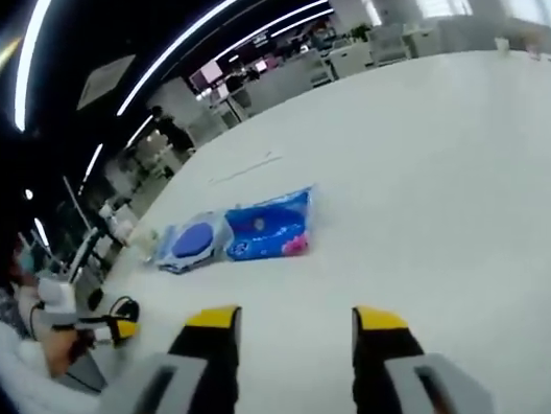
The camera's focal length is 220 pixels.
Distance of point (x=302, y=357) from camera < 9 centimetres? Nope.
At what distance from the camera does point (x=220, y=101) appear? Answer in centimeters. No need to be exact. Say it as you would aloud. Three hundred thirty-eight centimetres.
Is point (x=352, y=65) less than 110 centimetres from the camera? Nope.
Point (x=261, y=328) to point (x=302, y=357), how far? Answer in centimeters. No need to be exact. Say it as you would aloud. Six centimetres.
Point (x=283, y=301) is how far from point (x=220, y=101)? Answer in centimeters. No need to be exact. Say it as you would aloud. Three hundred eighty-two centimetres.
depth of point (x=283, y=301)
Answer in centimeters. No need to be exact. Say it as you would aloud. Twenty-one centimetres.
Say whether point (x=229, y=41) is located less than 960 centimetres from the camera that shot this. Yep.
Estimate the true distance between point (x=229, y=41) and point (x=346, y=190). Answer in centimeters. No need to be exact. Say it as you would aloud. Five hundred seventy-three centimetres.
